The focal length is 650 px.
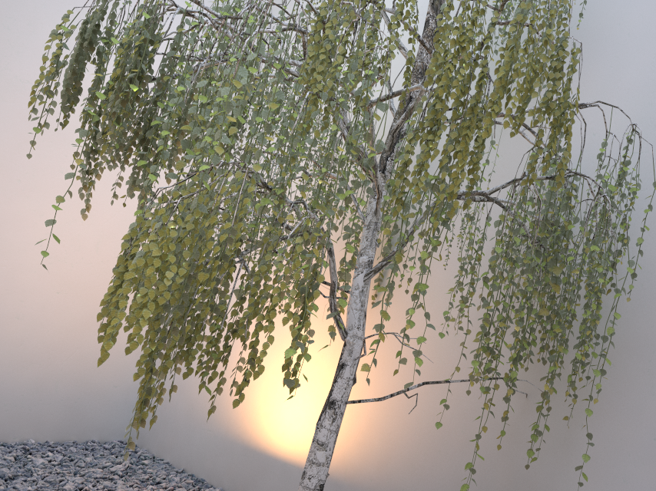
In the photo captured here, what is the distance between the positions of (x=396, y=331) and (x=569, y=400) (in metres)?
1.03

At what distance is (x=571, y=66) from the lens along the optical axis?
6.42 ft

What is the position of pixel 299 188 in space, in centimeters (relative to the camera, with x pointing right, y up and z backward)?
(-8, 15, -186)

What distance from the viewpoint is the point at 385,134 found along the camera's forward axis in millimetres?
3685

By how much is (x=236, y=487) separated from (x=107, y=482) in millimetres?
637

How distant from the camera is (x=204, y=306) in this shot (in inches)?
74.9

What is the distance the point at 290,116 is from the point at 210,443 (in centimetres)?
275

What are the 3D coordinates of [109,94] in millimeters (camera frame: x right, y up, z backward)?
(-662, 462, -2304)

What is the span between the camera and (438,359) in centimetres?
301

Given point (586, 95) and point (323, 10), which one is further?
point (586, 95)

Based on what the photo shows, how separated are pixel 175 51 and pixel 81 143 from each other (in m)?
2.21

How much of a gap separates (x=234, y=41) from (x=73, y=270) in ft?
7.81

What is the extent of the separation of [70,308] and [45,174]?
2.63ft

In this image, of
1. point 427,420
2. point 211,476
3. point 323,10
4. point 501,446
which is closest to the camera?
point 323,10

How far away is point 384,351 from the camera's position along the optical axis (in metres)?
3.27

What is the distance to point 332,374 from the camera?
11.5ft

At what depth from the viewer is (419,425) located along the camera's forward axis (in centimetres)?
299

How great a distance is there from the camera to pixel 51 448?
4248 millimetres

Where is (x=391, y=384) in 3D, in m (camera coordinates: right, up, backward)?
(0.31, -0.69, -3.18)

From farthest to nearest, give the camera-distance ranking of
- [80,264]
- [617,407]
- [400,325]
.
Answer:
[80,264], [400,325], [617,407]

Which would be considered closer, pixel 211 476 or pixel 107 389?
pixel 211 476

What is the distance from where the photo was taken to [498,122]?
2.63 m

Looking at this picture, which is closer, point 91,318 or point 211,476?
point 211,476
